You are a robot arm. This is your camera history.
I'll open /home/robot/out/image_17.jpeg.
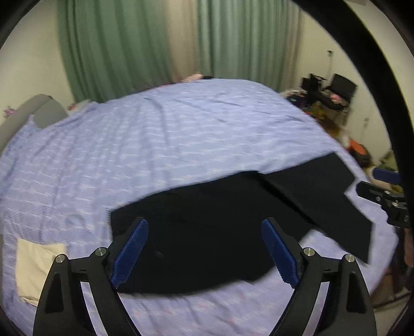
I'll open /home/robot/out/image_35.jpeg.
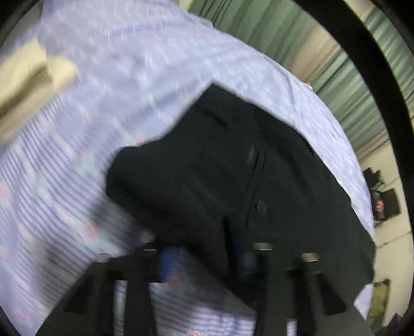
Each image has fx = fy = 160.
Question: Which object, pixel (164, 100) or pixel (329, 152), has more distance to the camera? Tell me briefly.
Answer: That's pixel (329, 152).

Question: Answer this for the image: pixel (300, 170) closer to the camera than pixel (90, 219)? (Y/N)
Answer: N

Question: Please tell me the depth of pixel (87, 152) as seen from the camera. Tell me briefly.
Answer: Looks like 10.9 centimetres.

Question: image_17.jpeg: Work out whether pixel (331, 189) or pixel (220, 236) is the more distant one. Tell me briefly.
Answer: Pixel (331, 189) is the more distant one.

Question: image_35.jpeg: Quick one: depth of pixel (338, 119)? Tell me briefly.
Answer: 150.8 centimetres from the camera.

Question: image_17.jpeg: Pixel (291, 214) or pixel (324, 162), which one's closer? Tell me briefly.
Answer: Should be pixel (291, 214).

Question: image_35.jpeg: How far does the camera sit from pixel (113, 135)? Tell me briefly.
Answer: 12.5 centimetres, roughly.

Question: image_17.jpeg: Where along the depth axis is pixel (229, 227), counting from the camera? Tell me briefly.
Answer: Approximately 35.6 centimetres.

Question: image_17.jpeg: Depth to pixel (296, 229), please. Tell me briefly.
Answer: Around 34.6 centimetres.

